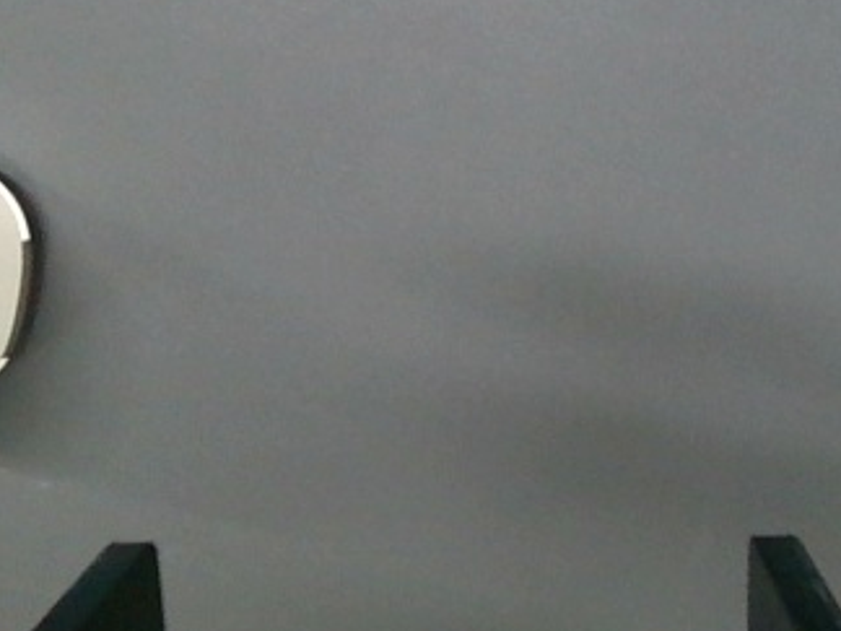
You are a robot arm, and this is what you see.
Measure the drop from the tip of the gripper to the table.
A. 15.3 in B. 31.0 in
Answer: A.
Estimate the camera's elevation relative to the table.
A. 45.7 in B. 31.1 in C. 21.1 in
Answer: C.
